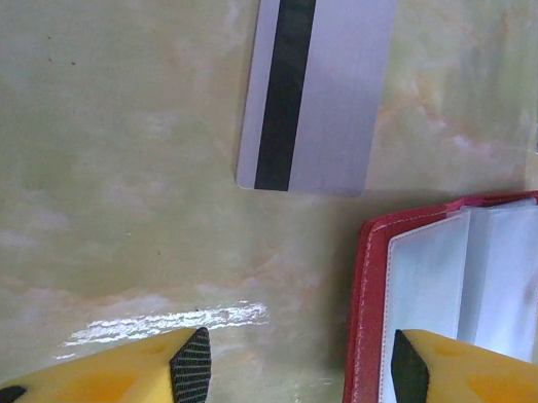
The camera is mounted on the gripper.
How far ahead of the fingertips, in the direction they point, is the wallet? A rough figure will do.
8 cm.
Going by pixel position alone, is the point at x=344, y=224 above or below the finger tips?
Above.
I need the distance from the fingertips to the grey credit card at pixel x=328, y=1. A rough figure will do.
10 cm.
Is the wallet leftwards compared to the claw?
No.
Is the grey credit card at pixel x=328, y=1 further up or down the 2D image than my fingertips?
Up.
